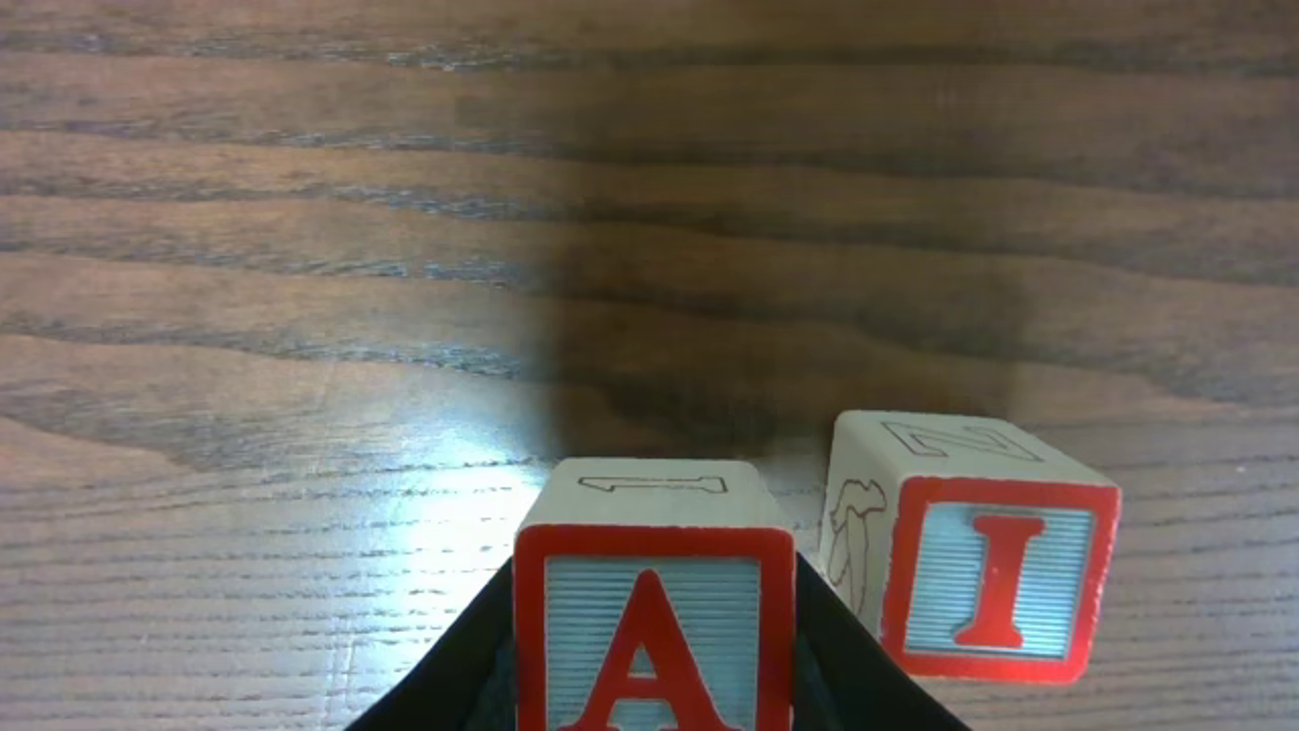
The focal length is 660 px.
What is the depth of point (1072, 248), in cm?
10.9
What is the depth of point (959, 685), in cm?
12.5
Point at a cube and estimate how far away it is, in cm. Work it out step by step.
Pixel: (656, 537)
Opposite edges: (514, 594), (792, 594)
Apparent span = 792 - 514 = 278 px
Actual span ≈ 3.1 cm
Depth = focal length × actual span / apparent span = 660 × 3.1 / 278 = 7.4 cm
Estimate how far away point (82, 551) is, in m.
0.122
